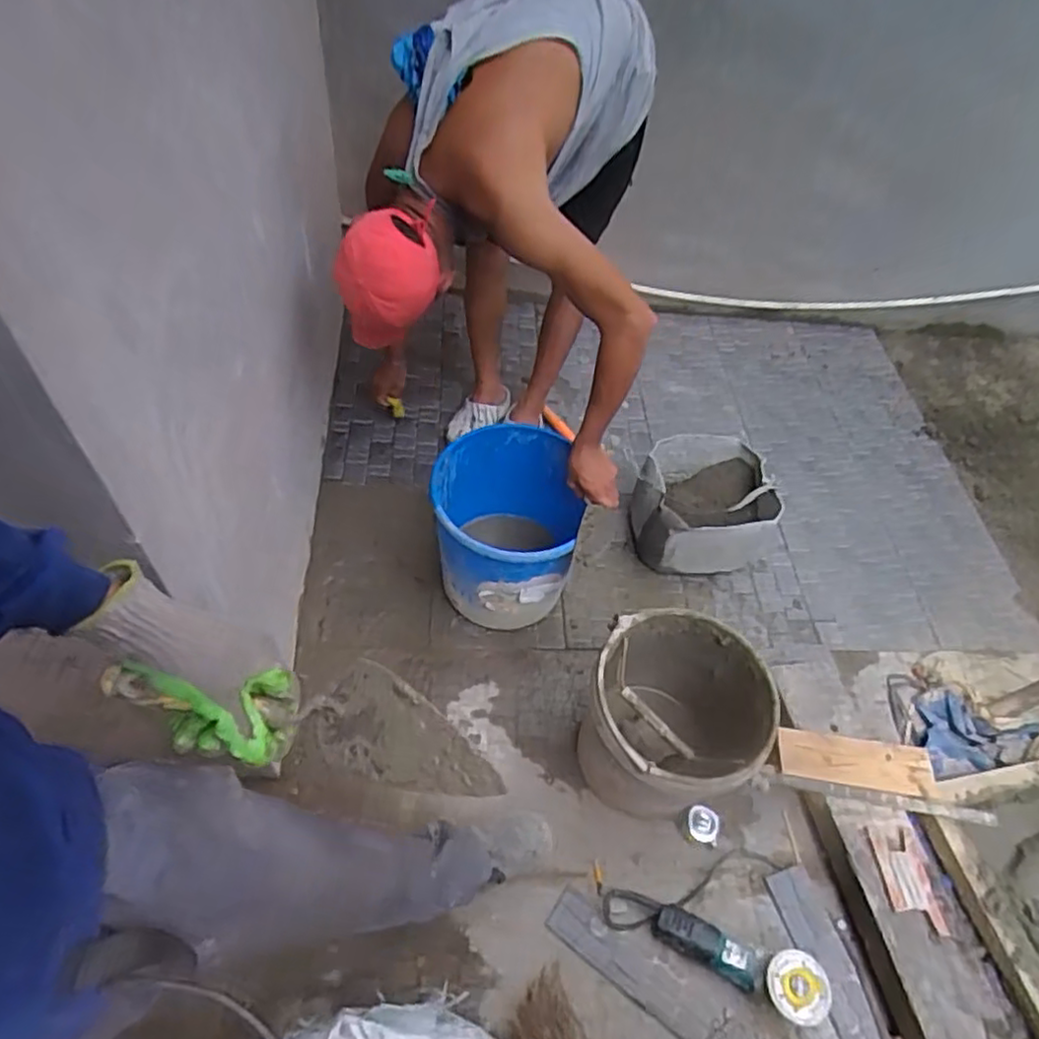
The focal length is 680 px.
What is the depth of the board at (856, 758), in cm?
127.3
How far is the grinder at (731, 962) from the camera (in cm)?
112.3
